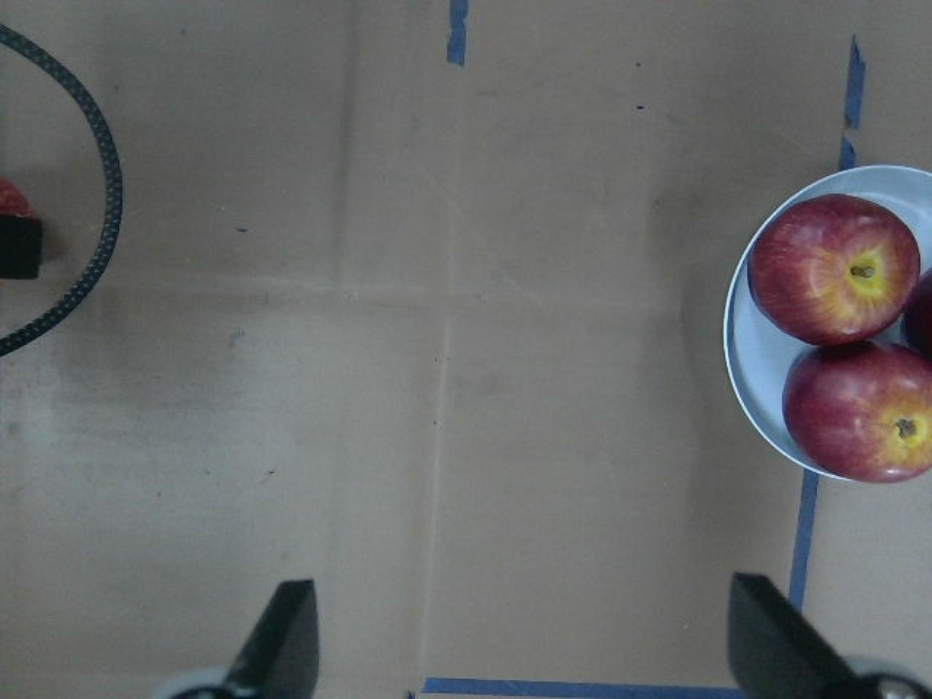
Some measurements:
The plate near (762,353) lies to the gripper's right.
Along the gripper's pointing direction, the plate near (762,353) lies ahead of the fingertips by 24.8 centimeters.
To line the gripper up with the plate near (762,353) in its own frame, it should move 16.0 centimeters to the right and 3.2 centimeters up.
